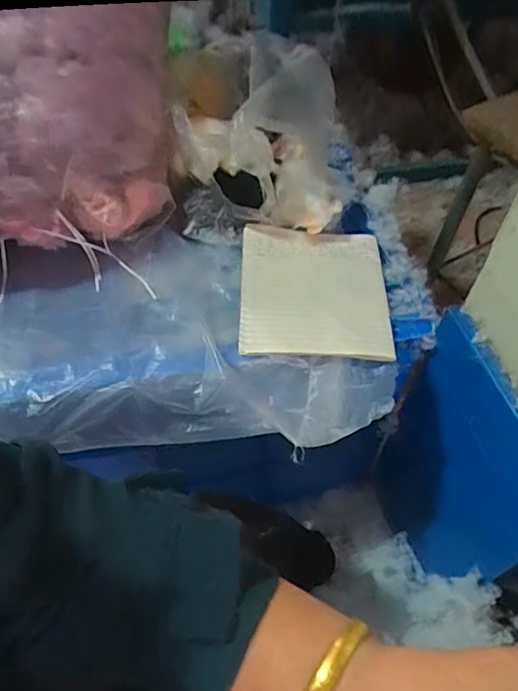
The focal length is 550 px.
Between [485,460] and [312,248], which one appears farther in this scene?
[312,248]

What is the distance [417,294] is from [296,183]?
8.03 inches

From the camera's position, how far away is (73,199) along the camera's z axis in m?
0.65

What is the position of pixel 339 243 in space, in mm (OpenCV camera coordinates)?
(103, -131, 708)

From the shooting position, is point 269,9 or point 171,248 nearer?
point 171,248

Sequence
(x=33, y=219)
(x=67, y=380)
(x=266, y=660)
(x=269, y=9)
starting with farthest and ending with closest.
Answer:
(x=269, y=9)
(x=33, y=219)
(x=67, y=380)
(x=266, y=660)

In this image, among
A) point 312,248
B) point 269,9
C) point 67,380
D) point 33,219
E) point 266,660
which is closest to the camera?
point 266,660

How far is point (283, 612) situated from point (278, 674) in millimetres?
26

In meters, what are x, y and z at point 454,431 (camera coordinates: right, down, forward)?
(0.236, 0.104, 0.668)

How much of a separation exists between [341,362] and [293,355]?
5.5 cm

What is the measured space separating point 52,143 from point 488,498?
2.001 ft

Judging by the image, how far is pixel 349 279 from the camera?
2.175 ft

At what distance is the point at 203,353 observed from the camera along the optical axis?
1.970 feet

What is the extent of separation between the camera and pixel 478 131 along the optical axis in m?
1.03

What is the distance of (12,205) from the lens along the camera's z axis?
0.59m

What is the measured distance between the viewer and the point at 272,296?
668mm

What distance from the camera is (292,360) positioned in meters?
0.61

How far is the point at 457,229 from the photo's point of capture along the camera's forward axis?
3.904ft

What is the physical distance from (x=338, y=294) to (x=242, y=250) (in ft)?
0.43

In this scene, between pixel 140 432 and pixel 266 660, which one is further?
pixel 140 432

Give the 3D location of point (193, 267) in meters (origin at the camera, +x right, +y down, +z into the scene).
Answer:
(-0.081, -0.096, 0.683)

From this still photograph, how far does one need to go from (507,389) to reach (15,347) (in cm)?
50.8

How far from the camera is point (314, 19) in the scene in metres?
1.06
